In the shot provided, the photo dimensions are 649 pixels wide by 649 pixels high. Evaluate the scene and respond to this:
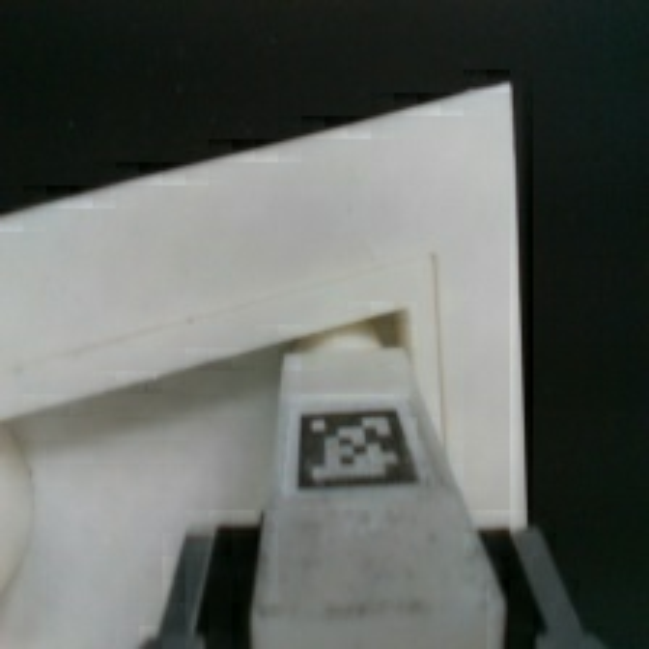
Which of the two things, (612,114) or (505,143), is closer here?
(505,143)

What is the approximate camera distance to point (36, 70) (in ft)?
0.429

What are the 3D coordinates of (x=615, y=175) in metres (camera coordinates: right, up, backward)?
(0.088, 0.025, -0.141)

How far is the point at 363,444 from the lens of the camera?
0.259 feet

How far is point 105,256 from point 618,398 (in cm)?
15.6

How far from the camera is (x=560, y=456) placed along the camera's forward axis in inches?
5.99

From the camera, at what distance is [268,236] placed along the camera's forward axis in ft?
0.366

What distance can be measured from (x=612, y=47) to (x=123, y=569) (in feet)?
0.582

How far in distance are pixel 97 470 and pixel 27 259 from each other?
0.049 meters

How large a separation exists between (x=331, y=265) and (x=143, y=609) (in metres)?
0.096

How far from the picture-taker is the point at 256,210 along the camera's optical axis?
11.1 centimetres

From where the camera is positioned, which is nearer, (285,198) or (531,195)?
(285,198)

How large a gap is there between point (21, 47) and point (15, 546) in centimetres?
8.1

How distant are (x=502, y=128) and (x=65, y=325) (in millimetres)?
110

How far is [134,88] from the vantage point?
5.22 inches

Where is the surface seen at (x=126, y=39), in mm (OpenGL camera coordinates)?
(-58, 45, -131)

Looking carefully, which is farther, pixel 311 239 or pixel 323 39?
pixel 323 39

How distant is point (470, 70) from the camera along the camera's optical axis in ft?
0.444

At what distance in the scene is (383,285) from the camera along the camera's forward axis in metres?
0.114

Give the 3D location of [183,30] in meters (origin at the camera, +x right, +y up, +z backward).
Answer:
(-0.042, 0.046, -0.131)

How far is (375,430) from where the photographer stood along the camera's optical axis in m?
0.082
